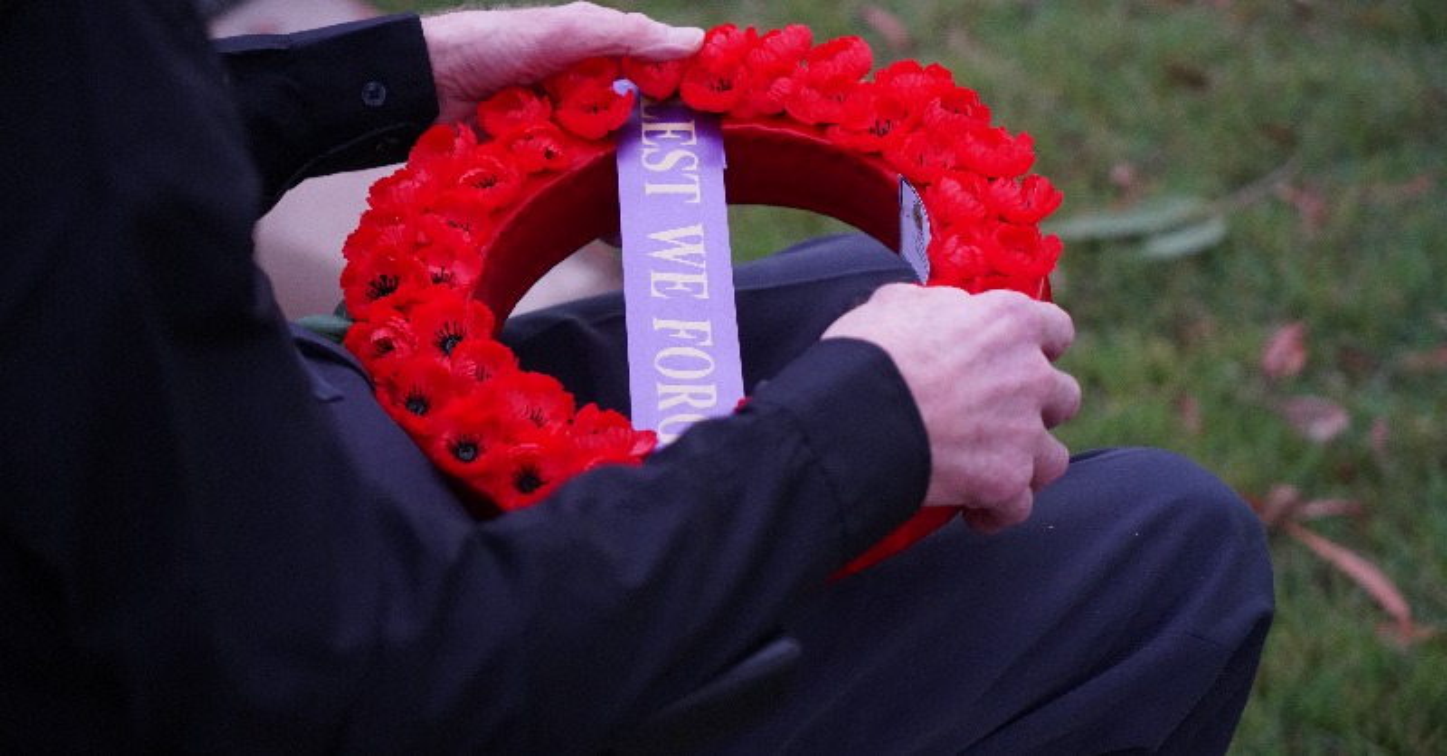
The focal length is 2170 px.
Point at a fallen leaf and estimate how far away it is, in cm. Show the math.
Location: (1361, 577)
Edges: (1286, 523), (1418, 630)
Apparent span = sqrt((1418 - 1286)^2 + (630 - 523)^2) = 170 px
Real span ≈ 11.1 cm
Distance from the camera = focal length * real span / apparent span = 2170 * 11.1 / 170 = 141.7 cm
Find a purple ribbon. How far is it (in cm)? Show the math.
Location: (677, 270)
Edges: (666, 103), (684, 429)
Apparent span = sqrt((684 - 666)^2 + (429 - 103)^2) = 326 px
Real span ≈ 15.7 cm
Distance from the camera = focal length * real span / apparent span = 2170 * 15.7 / 326 = 104.5 cm
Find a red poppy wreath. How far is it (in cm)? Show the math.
Location: (570, 172)
Edges: (348, 335), (1026, 134)
Apparent span = sqrt((1026 - 348)^2 + (335 - 134)^2) = 707 px
Real span ≈ 34.1 cm
Distance from the camera = focal length * real span / apparent span = 2170 * 34.1 / 707 = 104.7 cm
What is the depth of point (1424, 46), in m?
1.934
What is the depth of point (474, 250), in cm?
102.4
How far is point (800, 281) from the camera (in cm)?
114.1
